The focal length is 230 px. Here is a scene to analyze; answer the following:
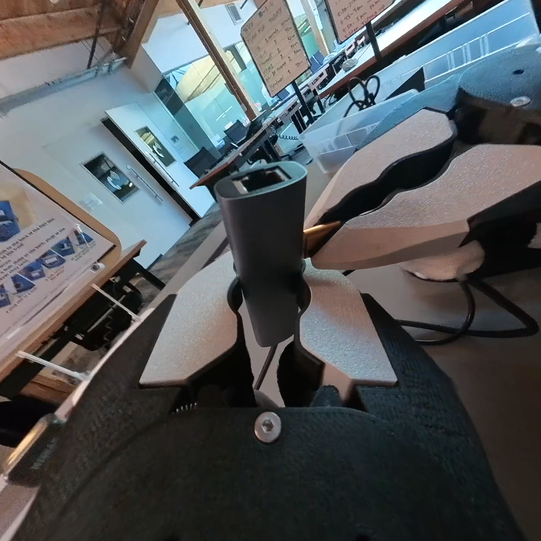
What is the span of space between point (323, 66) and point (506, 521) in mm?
5640

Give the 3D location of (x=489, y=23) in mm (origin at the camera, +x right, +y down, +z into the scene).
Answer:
(314, -354, 325)

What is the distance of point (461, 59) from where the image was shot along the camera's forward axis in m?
0.37

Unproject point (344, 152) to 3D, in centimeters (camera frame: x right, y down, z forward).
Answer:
(14.2, -22.8, 43.6)

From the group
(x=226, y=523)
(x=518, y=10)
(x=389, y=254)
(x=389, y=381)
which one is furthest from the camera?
(x=518, y=10)

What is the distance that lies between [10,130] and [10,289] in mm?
4899

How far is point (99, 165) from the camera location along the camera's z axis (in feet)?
13.21

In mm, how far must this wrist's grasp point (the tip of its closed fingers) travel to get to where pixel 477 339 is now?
152

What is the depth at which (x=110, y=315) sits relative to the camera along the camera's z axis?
1460mm

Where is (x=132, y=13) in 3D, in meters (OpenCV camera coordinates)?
(-2.276, -4.242, 3.753)

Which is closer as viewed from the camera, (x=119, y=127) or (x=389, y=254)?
(x=389, y=254)

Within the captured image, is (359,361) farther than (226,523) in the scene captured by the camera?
Yes

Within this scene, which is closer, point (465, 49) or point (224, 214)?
point (224, 214)

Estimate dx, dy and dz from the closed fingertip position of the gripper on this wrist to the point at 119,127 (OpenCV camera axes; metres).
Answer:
(-2.729, -2.582, 3.970)

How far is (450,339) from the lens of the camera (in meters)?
0.16

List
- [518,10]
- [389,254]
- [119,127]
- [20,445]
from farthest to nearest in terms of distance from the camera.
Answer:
[119,127], [20,445], [518,10], [389,254]

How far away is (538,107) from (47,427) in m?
0.58

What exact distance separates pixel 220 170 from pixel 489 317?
2460mm

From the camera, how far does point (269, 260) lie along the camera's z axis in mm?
90

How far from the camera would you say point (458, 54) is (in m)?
0.37

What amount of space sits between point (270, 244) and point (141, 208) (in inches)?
204.84

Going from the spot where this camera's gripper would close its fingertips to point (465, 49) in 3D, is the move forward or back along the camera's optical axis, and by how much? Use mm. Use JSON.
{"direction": "forward", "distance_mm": 215}

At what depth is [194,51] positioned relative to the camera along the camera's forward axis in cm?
487.8

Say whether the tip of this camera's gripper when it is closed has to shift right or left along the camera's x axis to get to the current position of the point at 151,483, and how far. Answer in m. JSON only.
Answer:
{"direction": "left", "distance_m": 0.021}

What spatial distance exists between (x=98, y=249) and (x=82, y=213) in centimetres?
7.6

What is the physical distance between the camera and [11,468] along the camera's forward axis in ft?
1.00

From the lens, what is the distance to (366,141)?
11.5 centimetres
